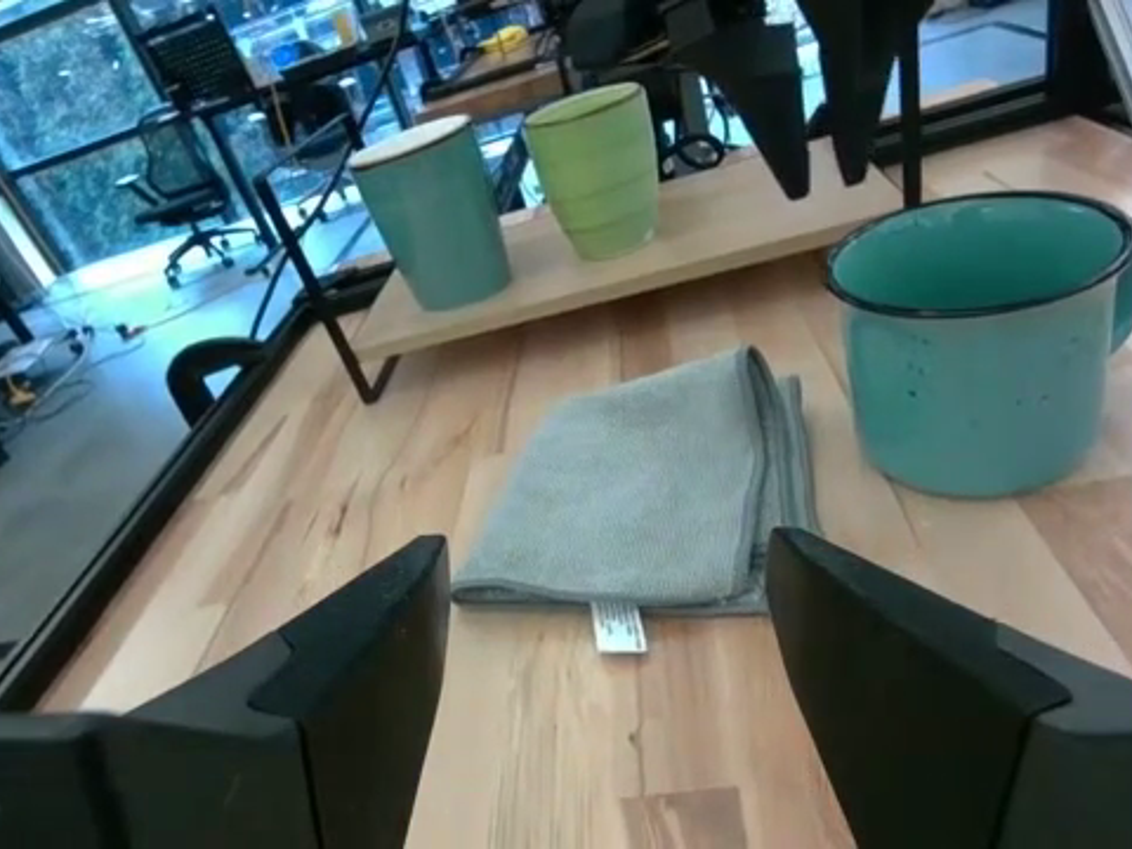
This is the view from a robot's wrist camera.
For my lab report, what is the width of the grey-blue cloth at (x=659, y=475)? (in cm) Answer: 15.2 centimetres
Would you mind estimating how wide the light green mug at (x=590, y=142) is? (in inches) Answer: 3.1 inches
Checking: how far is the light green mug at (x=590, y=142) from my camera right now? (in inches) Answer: 20.1 inches
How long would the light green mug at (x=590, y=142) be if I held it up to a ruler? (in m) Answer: 0.121 metres
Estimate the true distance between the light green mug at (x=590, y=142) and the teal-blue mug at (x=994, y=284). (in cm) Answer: 27.0 centimetres
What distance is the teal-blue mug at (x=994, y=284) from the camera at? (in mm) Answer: 344 millimetres
